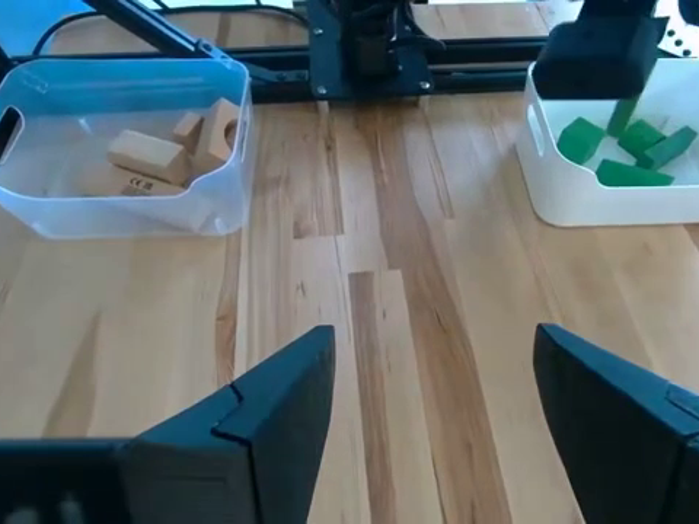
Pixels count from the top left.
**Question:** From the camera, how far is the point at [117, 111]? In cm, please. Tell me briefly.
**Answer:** Somewhere near 48.2 centimeters.

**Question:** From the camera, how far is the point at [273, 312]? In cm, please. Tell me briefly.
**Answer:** Somewhere near 37.6 centimeters.

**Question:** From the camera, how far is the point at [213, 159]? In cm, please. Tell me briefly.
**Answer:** Somewhere near 42.4 centimeters.

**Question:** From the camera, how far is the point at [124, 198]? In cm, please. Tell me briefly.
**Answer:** Somewhere near 37.0 centimeters.

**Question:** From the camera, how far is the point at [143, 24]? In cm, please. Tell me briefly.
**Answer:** Somewhere near 44.0 centimeters.

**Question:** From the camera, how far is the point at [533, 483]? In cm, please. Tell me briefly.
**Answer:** Somewhere near 29.7 centimeters.

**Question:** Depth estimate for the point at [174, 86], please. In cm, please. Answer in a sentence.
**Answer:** The depth is 45.9 centimeters.

